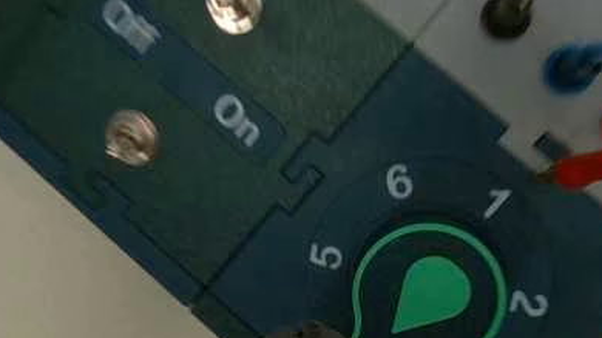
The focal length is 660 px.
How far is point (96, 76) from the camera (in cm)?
21.3
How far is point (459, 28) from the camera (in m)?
0.19
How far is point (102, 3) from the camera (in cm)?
20.9
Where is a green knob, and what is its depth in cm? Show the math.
Location: (428, 297)
Endpoints: (399, 299), (469, 279)
Size in pixels = √((469 - 399)² + (299 - 279)²) = 73 px
Actual size ≈ 2.0 cm
Distance from the camera = focal length × actual size / size in pixels = 660 × 2.0 / 73 = 18.1 cm
